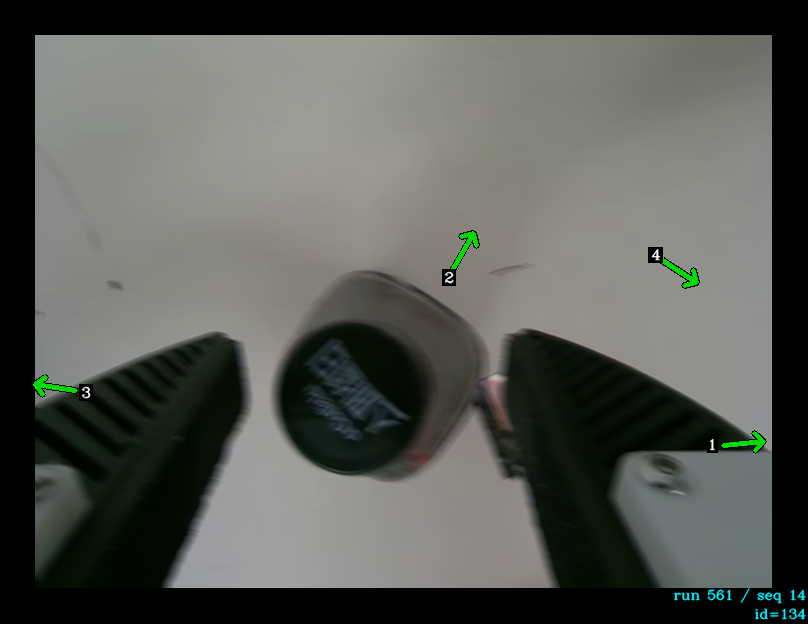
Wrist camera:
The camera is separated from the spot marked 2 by 273 mm.
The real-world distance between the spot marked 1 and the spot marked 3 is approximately 456 mm.
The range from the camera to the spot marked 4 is 260 mm.
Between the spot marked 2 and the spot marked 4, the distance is 133 mm.
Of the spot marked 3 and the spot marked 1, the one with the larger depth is the spot marked 3.
